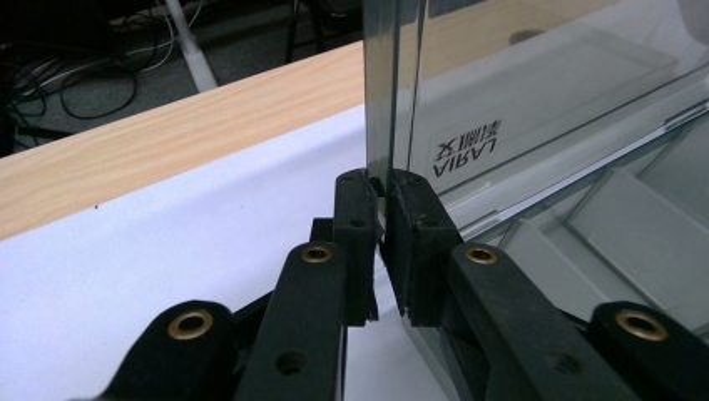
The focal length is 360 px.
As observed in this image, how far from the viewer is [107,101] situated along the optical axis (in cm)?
127.4

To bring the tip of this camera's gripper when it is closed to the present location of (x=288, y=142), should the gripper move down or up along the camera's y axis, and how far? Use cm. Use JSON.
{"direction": "up", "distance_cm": 3.6}

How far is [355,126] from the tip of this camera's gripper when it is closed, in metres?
0.12

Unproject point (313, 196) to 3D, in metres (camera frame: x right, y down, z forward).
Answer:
(-0.021, -0.002, 0.191)

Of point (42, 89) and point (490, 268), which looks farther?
point (42, 89)

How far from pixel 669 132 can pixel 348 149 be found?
0.15 metres

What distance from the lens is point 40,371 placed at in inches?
5.55

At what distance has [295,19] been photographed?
100.4cm

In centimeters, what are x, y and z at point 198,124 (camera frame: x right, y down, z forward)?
(-11.2, -5.5, 25.9)

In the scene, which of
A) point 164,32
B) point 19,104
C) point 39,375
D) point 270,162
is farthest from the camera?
point 164,32

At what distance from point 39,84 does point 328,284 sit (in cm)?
176.1

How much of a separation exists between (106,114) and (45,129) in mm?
182

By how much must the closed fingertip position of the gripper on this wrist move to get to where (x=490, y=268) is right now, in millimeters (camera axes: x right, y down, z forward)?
(16, 11, -42)

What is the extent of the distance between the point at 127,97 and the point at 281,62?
1.851ft

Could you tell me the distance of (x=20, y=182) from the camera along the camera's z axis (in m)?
0.23

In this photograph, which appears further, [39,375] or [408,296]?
[39,375]

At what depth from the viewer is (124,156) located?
241 mm

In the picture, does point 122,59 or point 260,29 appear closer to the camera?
point 122,59

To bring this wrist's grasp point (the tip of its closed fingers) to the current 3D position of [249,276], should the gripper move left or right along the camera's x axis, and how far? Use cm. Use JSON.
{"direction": "left", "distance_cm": 5.7}

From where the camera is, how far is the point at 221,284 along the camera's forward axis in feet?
0.53

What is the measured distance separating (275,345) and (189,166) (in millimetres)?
210

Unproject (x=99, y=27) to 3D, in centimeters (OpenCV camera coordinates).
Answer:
(-81.3, -55.3, 114.7)

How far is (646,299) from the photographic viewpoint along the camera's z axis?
151 mm

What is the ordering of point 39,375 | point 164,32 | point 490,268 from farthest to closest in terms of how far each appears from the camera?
point 164,32 > point 39,375 > point 490,268

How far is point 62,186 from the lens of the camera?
226 millimetres

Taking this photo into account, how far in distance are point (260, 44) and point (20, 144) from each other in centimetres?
88.4

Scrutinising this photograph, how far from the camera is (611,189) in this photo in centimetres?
14.3
